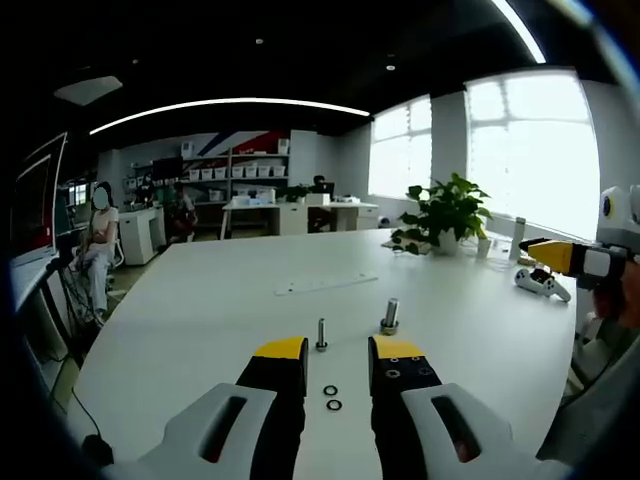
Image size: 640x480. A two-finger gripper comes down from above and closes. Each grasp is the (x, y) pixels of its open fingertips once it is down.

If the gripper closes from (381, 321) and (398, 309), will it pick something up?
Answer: Yes

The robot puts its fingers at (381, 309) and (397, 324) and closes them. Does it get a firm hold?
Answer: Yes

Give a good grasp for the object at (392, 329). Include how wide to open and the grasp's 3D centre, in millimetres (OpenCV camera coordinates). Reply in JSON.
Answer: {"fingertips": [[373, 312], [408, 317]], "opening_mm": 62, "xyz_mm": [99, 124, 338]}

